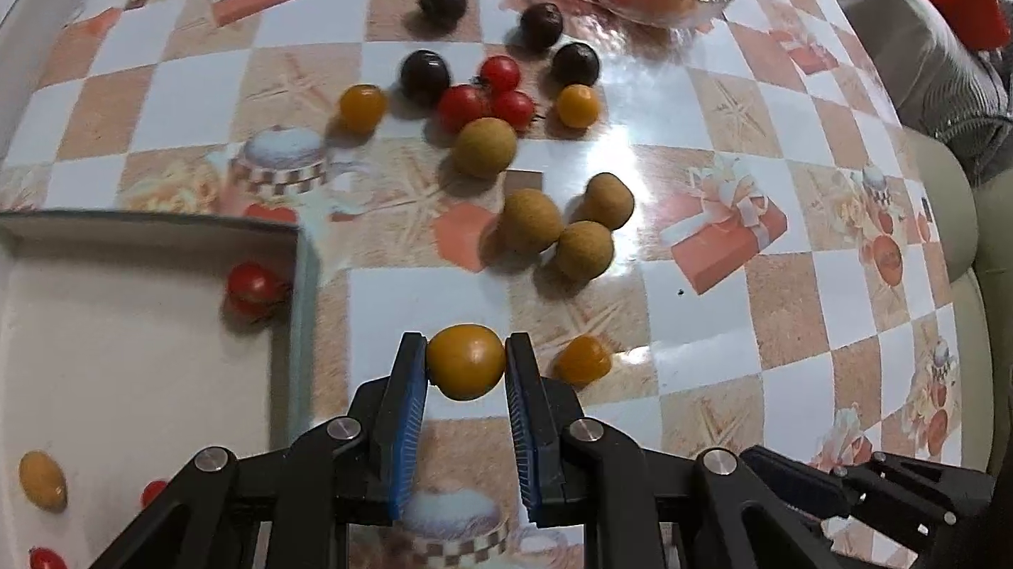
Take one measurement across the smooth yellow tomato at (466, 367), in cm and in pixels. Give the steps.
Physical size ≈ 2.2 cm
Opposite edges: (461, 323), (471, 400)
Size in pixels = √((471 − 461)² + (400 − 323)²) = 78 px
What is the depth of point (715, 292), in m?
0.20
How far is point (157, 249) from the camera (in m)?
0.17
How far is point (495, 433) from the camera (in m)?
0.16
